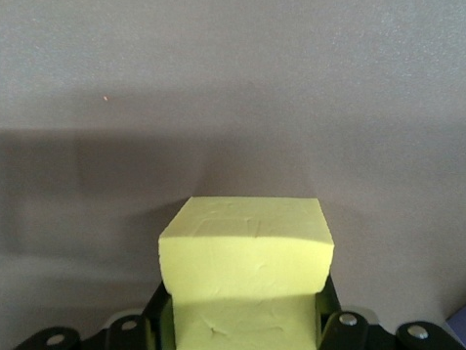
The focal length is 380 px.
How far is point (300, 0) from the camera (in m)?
0.17
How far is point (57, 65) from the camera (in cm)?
17.9
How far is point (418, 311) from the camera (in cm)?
19.6
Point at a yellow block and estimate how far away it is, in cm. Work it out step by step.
Pixel: (245, 261)
Edges: (168, 289), (319, 289)
Size in pixels = 319 - 168 = 151 px
Actual size ≈ 5.3 cm
Depth = focal length * actual size / size in pixels = 380 * 5.3 / 151 = 13.3 cm
